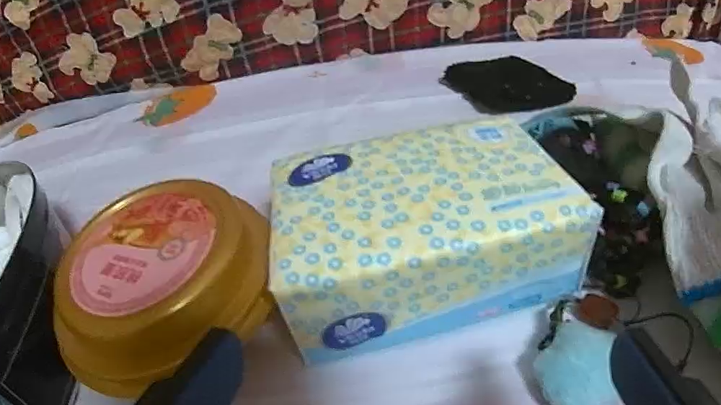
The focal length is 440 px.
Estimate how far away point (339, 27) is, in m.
0.441
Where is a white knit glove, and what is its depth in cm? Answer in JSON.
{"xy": [720, 205], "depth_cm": 18.5}
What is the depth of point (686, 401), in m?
0.072
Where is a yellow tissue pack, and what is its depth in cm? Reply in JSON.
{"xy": [432, 233], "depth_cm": 16.0}
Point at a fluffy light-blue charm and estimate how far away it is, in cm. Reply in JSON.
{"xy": [565, 374], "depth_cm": 15.3}
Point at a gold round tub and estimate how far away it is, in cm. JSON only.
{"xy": [151, 284], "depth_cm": 14.5}
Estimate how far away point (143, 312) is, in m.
0.134
